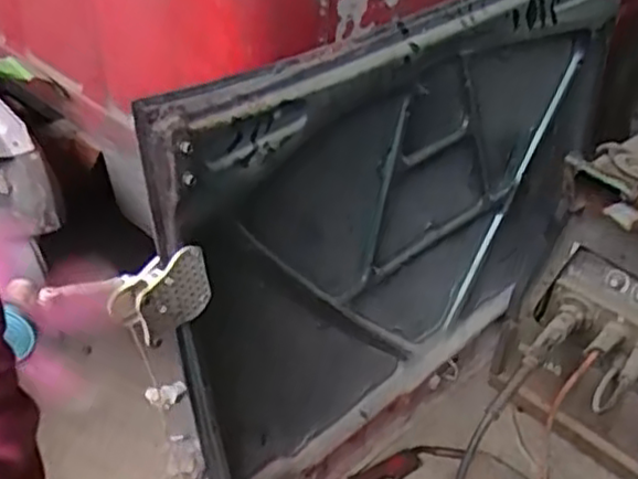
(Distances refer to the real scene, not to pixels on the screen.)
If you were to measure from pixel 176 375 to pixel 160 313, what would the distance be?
2.064 ft

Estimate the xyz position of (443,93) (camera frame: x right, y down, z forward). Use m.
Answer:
(0.216, -0.251, 1.351)

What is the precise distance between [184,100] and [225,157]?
0.333 feet

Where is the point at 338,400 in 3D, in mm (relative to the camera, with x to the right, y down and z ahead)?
(39, 318, 1487)

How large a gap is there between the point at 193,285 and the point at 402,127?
47.2 cm

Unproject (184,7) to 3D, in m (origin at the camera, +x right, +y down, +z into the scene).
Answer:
(-0.192, -0.330, 1.135)

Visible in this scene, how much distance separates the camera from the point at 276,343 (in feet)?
4.258

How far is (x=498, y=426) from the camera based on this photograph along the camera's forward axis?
5.419 ft

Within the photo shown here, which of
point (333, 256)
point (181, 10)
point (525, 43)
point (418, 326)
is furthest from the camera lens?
point (418, 326)

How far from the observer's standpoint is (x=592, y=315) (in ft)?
4.671

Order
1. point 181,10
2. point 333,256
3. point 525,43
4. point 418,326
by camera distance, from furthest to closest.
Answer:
point 418,326 → point 525,43 → point 333,256 → point 181,10

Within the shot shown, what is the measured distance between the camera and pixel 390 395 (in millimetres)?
1593

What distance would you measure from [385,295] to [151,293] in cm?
61.6

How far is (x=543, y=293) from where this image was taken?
1468mm

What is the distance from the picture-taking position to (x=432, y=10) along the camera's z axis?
3.977 ft

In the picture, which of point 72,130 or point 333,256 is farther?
point 72,130

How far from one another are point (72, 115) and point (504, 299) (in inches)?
41.07

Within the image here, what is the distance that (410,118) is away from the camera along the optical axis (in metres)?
1.309

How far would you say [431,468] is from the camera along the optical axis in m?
1.567

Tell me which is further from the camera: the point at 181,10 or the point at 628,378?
the point at 628,378

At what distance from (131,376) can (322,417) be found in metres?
0.460

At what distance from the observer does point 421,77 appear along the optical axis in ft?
4.184

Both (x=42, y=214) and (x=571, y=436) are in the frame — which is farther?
(x=571, y=436)
